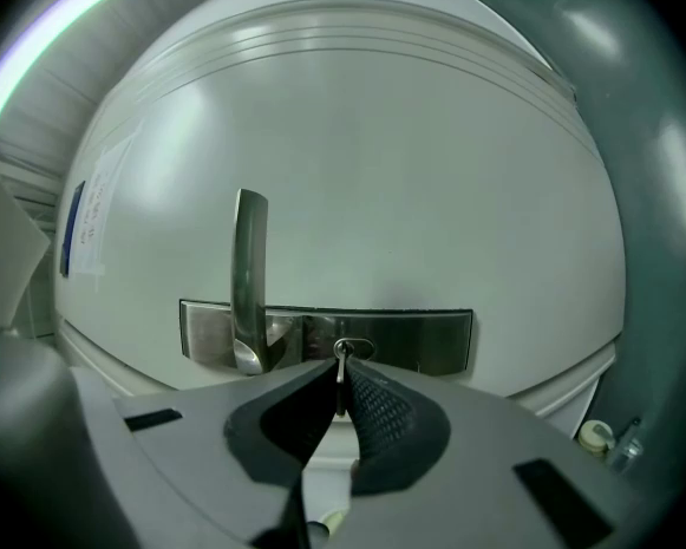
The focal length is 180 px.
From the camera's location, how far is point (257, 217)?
0.113 metres

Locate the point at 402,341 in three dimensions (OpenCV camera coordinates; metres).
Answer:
(0.056, 0.064, 0.159)

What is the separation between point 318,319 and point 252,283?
71 mm

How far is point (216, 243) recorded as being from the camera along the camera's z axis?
0.174m

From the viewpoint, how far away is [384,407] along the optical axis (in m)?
0.065

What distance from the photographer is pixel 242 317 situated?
0.342 feet

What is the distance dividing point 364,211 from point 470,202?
13.1 cm

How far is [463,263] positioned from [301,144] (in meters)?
0.230

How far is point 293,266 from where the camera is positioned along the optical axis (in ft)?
0.565

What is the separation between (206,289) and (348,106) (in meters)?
0.288

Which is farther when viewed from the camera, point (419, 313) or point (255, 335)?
point (419, 313)

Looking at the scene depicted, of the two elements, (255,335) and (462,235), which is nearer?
(255,335)

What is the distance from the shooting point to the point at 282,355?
151mm

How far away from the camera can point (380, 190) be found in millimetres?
177

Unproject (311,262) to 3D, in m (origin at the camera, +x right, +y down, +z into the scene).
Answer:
(-0.031, -0.011, 0.173)

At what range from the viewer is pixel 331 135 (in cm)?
18.1

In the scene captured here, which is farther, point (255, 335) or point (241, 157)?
point (241, 157)

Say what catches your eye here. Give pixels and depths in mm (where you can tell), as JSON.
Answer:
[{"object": "key", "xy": [341, 367]}, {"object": "lever handle", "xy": [249, 275], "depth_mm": 108}]
